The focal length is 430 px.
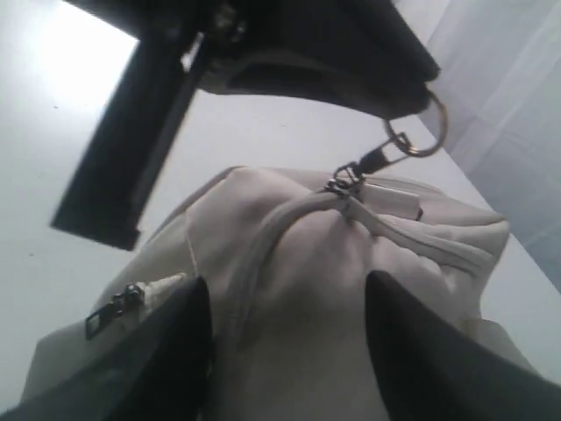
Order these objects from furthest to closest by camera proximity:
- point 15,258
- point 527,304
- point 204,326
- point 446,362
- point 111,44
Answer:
point 111,44 > point 527,304 > point 15,258 > point 204,326 > point 446,362

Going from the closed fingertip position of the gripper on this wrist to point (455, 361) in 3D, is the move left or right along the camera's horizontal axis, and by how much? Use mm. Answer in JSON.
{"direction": "right", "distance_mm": 28}

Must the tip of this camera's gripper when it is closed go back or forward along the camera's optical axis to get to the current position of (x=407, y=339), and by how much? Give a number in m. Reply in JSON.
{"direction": "back", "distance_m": 0.036}

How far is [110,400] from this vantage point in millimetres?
66

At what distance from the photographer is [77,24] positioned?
68.5 centimetres

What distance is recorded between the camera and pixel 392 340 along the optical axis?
0.310ft

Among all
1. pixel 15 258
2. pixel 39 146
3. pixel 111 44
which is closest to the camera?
pixel 15 258

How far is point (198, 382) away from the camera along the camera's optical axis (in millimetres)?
106

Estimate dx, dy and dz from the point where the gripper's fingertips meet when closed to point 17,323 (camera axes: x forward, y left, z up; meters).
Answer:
(0.222, 0.207, -0.068)

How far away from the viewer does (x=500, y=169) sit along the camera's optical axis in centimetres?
78.0

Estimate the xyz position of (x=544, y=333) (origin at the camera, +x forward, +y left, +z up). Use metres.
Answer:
(0.526, -0.320, -0.170)

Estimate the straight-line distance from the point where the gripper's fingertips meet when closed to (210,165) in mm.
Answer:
439

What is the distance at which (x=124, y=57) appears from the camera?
0.66 m

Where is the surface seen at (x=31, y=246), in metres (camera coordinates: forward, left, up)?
(0.392, 0.223, -0.048)

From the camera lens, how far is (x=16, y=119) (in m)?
0.50

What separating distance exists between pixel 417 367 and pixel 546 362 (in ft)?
1.72

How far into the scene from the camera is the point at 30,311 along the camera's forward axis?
351mm

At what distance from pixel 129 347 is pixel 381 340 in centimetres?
5.7

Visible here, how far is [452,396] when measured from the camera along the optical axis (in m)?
0.06

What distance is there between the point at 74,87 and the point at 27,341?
354 millimetres

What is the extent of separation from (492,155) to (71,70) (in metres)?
0.71

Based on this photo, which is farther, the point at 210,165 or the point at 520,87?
the point at 520,87

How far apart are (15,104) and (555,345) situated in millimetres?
700

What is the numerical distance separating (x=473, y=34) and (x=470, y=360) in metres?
0.89

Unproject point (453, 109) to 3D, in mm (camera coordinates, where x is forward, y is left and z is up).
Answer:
(874, -350, 169)

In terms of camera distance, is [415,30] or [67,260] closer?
[67,260]

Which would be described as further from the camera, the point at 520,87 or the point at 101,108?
the point at 520,87
